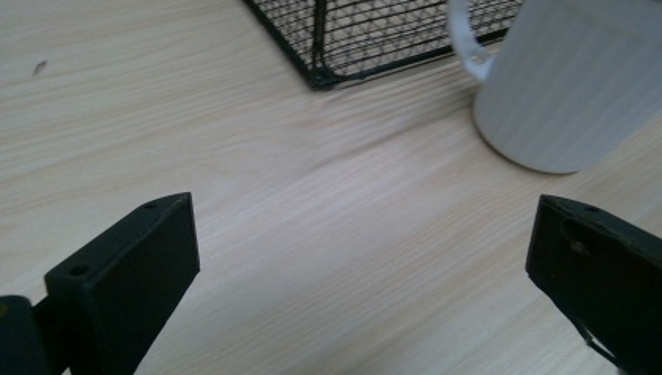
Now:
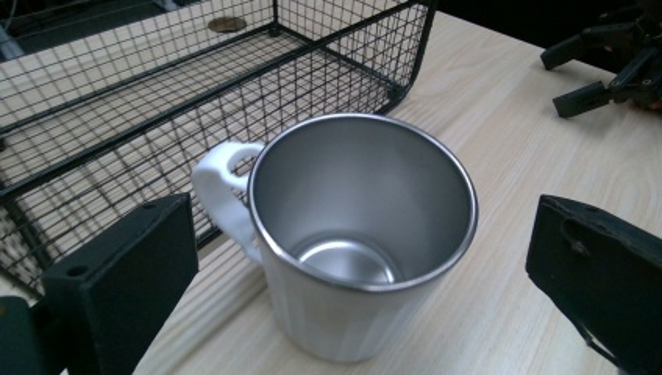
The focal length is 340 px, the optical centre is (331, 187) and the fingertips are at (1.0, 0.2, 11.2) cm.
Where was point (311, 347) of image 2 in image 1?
[512, 153]
